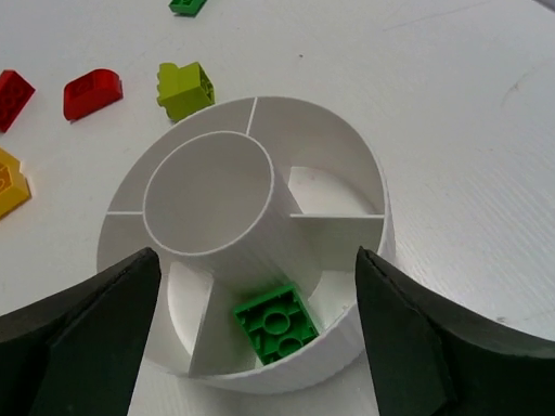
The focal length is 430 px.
left/right distance from the fingertips to the red lego
0.29 metres to the left or so.
State the lateral offset of the white dish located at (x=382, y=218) with respect to the gripper tips.
About 0.05 metres to the right, I think.
Teleop check — nudging the hand 0.016 metres forward, would it still be short of the white dish?
Yes.
Depth of the red lego from the viewer?
The camera is 0.46 metres from the red lego.
